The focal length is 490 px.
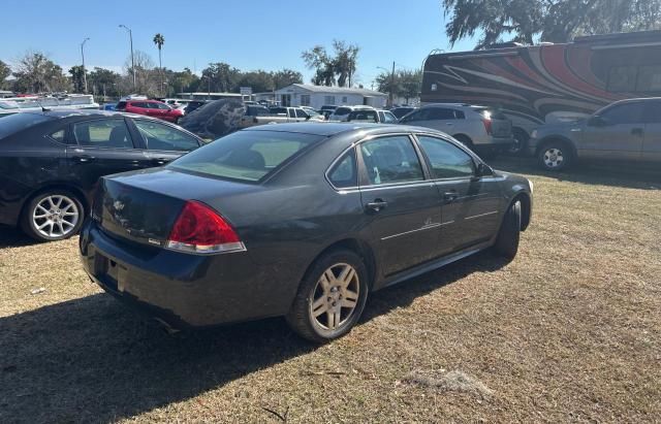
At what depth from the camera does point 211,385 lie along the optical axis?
2.96 m

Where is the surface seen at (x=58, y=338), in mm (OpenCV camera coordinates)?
(-1902, 888, 3441)

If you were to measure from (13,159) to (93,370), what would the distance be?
3.17m

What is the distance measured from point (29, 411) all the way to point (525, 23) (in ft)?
123

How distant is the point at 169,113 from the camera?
30.4 m

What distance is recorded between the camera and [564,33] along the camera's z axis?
3306 cm

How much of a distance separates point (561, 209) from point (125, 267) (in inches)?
282

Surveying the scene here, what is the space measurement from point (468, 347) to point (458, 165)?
1.83 m

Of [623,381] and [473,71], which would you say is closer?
[623,381]

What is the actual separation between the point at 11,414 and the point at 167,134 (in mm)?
4509

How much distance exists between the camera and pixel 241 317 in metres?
2.98

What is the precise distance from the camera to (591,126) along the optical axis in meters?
11.9

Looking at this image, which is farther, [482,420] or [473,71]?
[473,71]

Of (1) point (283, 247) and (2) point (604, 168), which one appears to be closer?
(1) point (283, 247)

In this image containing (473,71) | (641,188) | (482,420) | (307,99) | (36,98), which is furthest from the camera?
(307,99)

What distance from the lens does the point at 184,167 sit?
3721mm

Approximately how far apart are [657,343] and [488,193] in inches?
73.8

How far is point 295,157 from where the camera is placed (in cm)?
342

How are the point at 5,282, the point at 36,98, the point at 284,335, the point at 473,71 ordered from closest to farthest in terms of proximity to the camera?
the point at 284,335
the point at 5,282
the point at 473,71
the point at 36,98

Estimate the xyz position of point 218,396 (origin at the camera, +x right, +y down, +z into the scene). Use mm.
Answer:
(-649, 1071, 2854)

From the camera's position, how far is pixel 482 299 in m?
4.36

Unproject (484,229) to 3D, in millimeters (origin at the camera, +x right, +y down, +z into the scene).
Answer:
(1540, 175, 4910)

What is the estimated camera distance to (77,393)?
111 inches
